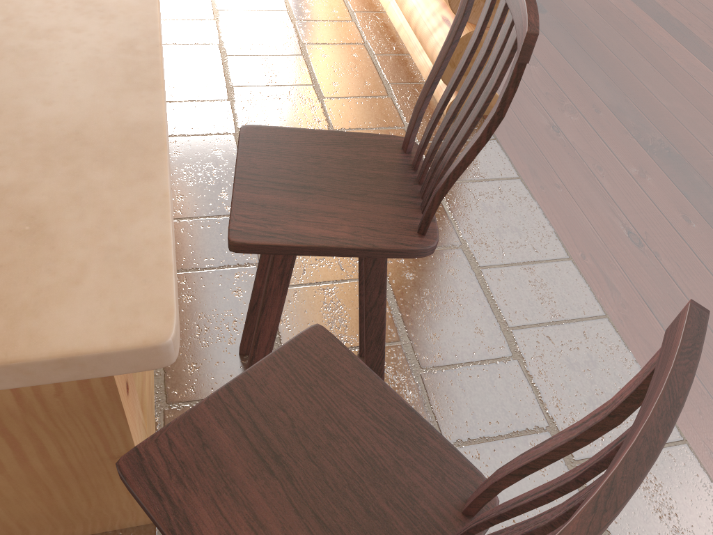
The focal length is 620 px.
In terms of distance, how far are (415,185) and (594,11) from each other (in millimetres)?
3641

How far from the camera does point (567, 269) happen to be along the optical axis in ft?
8.14

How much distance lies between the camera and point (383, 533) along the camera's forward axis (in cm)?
84

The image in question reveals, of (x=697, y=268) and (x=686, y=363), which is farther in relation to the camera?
(x=697, y=268)

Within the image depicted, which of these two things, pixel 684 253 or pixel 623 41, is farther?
pixel 623 41

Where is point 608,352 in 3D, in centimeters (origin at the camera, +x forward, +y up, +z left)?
(222, -30, -91)

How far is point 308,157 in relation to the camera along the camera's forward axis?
1382mm

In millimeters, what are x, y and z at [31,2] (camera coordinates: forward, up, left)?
(898, 385, 472)

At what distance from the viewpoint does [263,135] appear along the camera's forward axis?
1.42 meters

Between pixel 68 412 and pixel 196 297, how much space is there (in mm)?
1001

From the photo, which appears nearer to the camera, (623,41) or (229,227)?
(229,227)

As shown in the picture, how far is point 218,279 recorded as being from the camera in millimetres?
2224

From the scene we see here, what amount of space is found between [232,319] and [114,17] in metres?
1.33

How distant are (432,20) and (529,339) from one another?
1.70 metres

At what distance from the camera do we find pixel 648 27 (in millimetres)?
4195

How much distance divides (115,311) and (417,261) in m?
1.92

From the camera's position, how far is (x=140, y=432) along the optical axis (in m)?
1.44

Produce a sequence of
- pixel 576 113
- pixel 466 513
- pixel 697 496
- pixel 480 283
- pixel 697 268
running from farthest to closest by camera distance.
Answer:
pixel 576 113 > pixel 697 268 > pixel 480 283 > pixel 697 496 > pixel 466 513

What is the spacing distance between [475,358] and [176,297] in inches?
66.1

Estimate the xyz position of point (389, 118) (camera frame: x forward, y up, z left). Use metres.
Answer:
(3.06, 0.74, -0.16)

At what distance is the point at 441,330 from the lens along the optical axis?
7.19ft

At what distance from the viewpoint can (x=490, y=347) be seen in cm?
216

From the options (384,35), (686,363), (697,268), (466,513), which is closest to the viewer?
(686,363)
